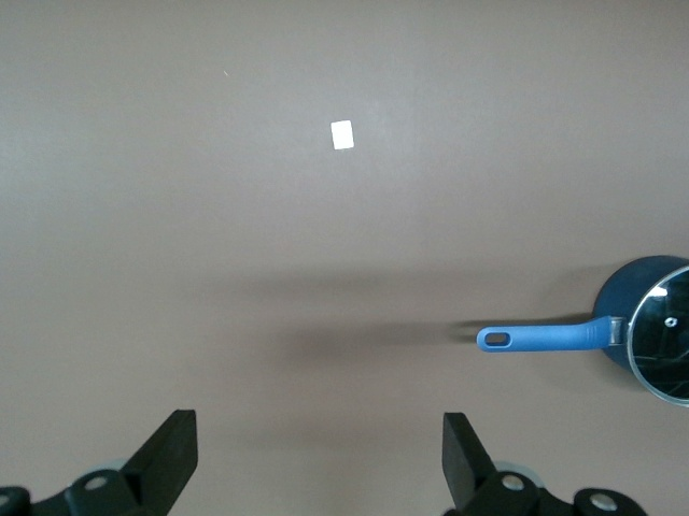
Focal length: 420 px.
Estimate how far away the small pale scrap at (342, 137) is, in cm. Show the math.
Real size ≈ 3.4 cm
Edge pixels: (341, 120), (344, 148)
Size in the image = √((344 − 341)² + (148 − 120)²) = 28 px
Distance from the camera = focal length × real size / size in the image = 420 × 3.4 / 28 = 51.0 cm
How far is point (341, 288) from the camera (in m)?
0.55
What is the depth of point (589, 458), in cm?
58.2
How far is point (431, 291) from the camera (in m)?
0.55
